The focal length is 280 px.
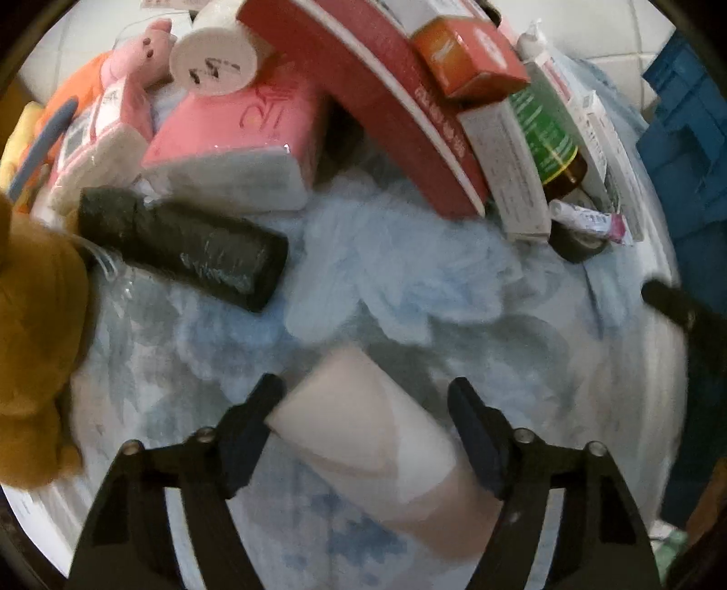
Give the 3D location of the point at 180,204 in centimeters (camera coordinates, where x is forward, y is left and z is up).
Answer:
(11.0, 8.9, 5.1)

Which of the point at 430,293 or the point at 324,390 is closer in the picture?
the point at 324,390

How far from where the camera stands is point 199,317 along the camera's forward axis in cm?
12.4

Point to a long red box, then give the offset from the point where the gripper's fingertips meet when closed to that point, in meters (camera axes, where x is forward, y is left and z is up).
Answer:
[386, 113], offset (-0.043, -0.010, 0.108)

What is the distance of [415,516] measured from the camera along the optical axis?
0.078 metres

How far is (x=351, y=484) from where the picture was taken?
8.5cm

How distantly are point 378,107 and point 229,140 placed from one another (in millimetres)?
60

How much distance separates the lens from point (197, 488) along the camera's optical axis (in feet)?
0.169

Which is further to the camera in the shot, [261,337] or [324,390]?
[261,337]

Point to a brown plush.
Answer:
(36, 344)

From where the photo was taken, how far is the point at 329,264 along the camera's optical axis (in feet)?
0.438

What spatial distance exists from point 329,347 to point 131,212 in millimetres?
124

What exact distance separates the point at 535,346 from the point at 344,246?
116 millimetres

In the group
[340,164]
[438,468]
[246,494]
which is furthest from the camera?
[340,164]

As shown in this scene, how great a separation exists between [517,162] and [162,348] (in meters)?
0.198

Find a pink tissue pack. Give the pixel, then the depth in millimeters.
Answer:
(236,140), 89 millimeters

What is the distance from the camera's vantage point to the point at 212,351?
0.122 meters

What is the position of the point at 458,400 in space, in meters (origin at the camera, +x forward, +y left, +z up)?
(0.102, -0.038, -0.037)

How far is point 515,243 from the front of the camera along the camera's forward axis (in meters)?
0.143

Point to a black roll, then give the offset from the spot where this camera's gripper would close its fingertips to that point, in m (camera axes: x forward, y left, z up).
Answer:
[181, 247], offset (-0.027, 0.080, 0.061)

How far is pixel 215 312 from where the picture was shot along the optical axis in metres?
0.126

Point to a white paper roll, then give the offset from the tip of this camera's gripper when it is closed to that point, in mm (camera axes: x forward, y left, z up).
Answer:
(376, 435), offset (-44, -5, -8)
